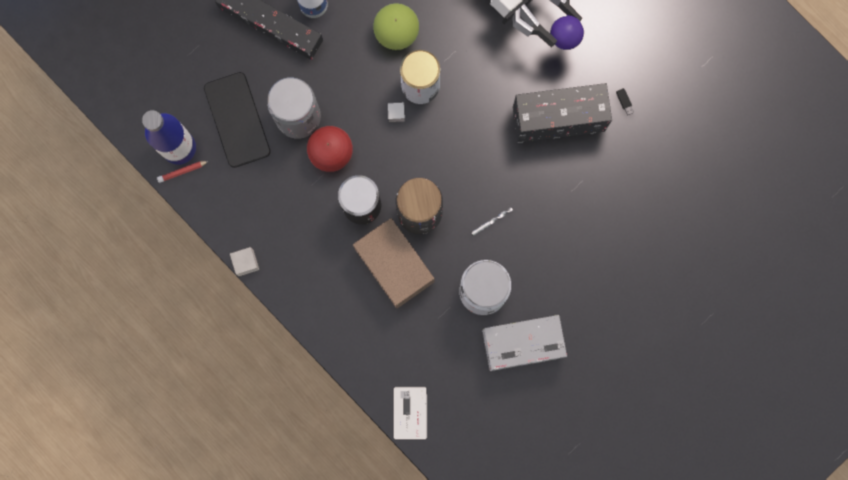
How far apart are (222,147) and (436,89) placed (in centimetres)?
38.2

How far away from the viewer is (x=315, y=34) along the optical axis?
7.817 ft

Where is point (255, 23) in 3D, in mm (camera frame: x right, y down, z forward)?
(-287, -369, 2386)

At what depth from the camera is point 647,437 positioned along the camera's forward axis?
2340mm

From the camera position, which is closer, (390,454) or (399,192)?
(399,192)

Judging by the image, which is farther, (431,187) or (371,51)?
(371,51)

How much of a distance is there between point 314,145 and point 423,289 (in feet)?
0.995

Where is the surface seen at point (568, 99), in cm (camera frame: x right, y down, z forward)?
(23.9, -23.2, 231.0)

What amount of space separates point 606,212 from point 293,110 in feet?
1.838

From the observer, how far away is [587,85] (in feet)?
7.591

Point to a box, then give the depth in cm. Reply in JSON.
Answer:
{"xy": [394, 263], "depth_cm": 230.5}

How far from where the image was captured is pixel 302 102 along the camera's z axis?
2.269 metres

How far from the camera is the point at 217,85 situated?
2408 mm

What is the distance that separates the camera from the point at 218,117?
2401 millimetres

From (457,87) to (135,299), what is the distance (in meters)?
0.992

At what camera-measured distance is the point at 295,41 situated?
238.1cm

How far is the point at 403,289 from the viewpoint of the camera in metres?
2.299

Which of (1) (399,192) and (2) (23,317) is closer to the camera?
(1) (399,192)
